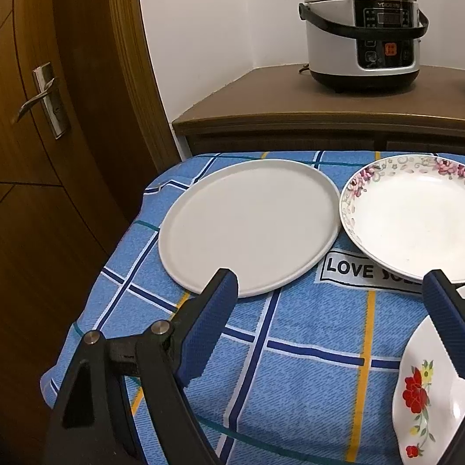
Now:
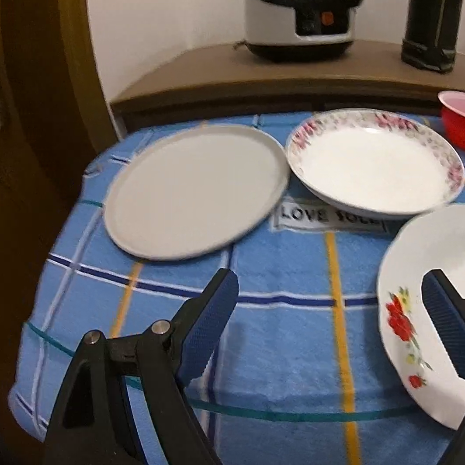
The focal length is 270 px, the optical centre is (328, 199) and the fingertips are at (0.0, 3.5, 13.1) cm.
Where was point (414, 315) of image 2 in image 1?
[432, 387]
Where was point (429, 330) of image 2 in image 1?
[443, 403]
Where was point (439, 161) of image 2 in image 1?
out of view
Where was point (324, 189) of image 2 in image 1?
[372, 245]
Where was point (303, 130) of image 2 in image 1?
[360, 176]
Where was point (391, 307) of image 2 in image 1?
[410, 380]
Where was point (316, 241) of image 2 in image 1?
[357, 298]
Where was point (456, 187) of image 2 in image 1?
out of view
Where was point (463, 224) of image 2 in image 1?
out of view
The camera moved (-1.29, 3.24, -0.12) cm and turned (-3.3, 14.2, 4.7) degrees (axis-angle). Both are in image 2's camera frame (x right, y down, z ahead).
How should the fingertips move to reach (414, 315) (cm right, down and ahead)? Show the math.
In image 1: (432, 387)
Lens distortion: too large to triangulate
Estimated depth ≈ 14.2 cm
Right of the camera ≈ 5.1 cm
Down from the camera ≈ 6.8 cm
Offset = (right, down, depth) − fingertips = (5.1, 6.8, 14.2) − (0.0, 3.5, 13.1) = (5.1, 3.3, 1.1) cm
Between the fingers? no
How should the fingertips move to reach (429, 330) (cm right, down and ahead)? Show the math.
In image 1: (443, 403)
Lens distortion: too large to triangulate
Estimated depth ≈ 13.8 cm
Right of the camera ≈ 6.0 cm
Down from the camera ≈ 7.8 cm
Offset = (right, down, depth) − fingertips = (6.0, 7.8, 13.8) − (0.0, 3.5, 13.1) = (6.0, 4.3, 0.7) cm
Between the fingers? no
